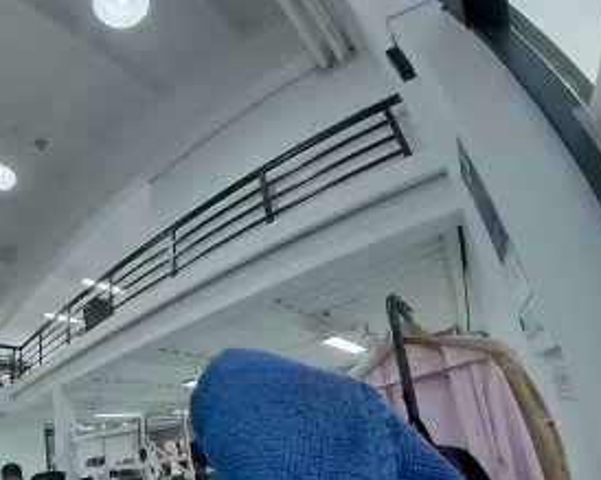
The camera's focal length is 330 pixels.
The distance from the camera to point (110, 402) is 4.01 m.
Between point (86, 415) and point (110, 402), the distance is 0.46 m.
The z-distance from the camera to point (336, 174) is 2.93 m.
The estimated depth of point (514, 439) from the camera is 0.57 m.
